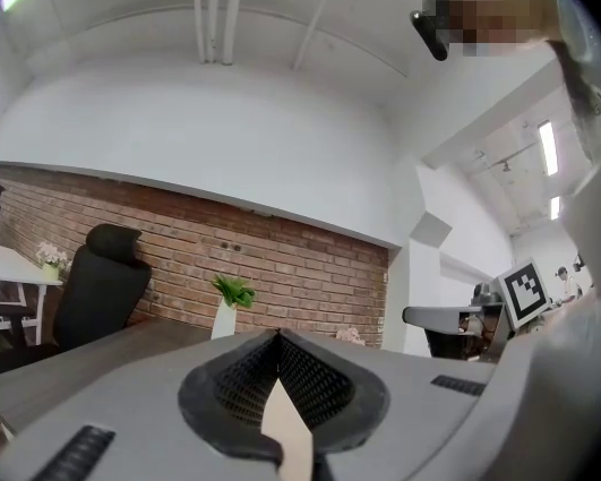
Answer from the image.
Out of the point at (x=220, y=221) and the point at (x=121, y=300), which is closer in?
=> The point at (x=121, y=300).
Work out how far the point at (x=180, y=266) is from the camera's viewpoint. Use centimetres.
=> 76.4 cm.
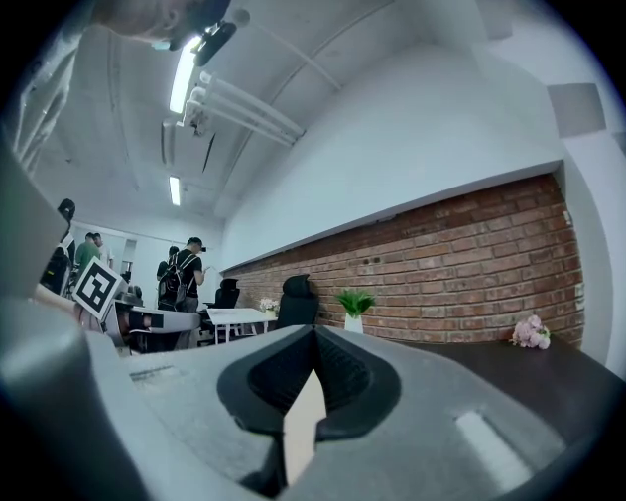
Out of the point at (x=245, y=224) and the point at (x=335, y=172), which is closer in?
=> The point at (x=335, y=172).
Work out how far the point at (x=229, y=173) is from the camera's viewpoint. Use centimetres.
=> 252.9 cm.
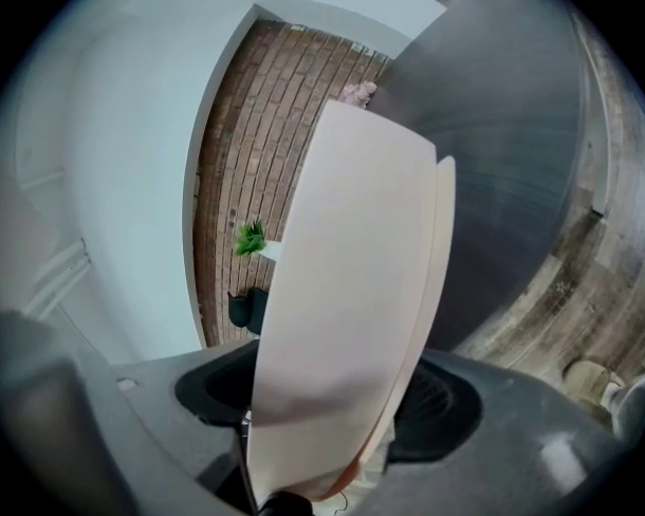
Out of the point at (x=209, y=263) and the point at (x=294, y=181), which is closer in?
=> The point at (x=294, y=181).
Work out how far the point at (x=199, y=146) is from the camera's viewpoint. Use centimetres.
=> 56.8 cm.
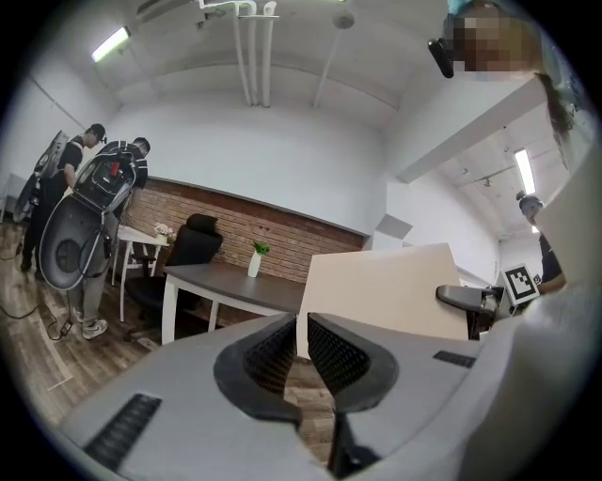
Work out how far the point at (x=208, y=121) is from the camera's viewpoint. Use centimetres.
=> 133.6 cm.
